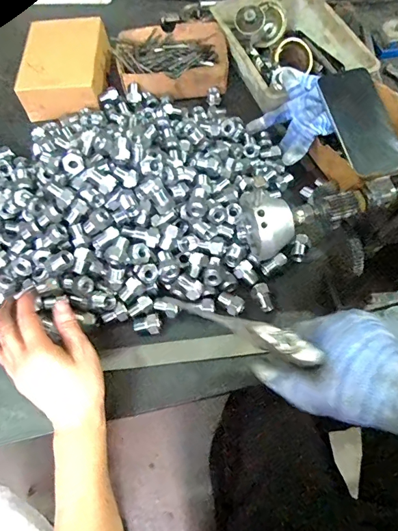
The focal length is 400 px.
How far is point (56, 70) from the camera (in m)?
0.60
